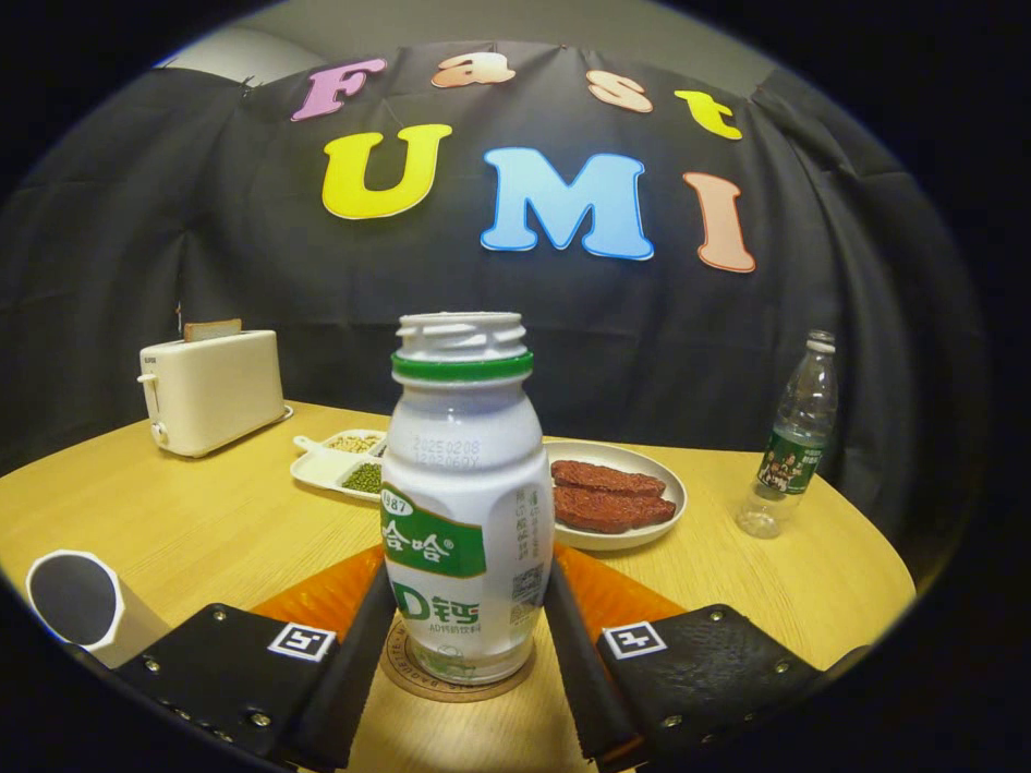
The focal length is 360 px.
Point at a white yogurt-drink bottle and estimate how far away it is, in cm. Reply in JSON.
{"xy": [464, 512], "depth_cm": 8.5}
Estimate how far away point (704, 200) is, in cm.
55.2
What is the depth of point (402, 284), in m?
0.77
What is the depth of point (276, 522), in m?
0.29
